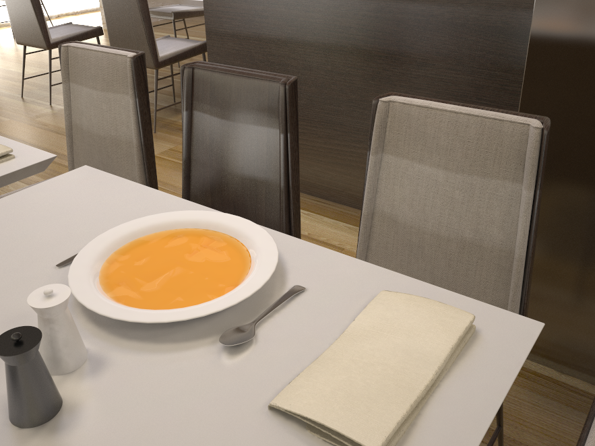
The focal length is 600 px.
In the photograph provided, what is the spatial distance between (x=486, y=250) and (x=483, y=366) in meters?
0.53

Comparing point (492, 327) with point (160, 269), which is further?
point (160, 269)

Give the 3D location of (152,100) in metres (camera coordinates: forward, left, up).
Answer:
(4.40, 1.09, 0.92)

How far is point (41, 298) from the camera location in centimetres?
72

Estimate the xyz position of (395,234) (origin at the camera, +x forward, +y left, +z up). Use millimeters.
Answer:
(1366, -223, -26)

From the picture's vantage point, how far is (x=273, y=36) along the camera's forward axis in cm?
267

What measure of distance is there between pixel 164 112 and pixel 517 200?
332cm

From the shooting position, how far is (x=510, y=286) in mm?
1249

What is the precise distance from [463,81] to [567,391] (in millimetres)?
1132

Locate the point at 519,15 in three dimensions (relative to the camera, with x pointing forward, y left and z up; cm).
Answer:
(203, -76, 71)

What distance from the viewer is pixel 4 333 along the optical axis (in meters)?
0.67

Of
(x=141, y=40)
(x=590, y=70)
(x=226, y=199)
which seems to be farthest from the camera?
(x=141, y=40)

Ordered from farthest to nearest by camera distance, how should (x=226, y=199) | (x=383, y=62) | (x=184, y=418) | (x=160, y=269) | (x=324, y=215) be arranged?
(x=324, y=215), (x=383, y=62), (x=226, y=199), (x=160, y=269), (x=184, y=418)

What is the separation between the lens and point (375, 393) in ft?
2.27

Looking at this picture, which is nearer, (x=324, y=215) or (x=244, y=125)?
(x=244, y=125)

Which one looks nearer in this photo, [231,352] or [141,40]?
[231,352]

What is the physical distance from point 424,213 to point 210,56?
1967 mm

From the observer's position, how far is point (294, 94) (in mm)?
1438

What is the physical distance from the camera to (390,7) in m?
2.29

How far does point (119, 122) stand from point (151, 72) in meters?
3.54

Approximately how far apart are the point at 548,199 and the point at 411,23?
38.4 inches

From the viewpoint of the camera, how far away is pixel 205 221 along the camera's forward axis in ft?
3.42

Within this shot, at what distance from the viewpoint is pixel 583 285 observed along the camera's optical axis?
1.68 m
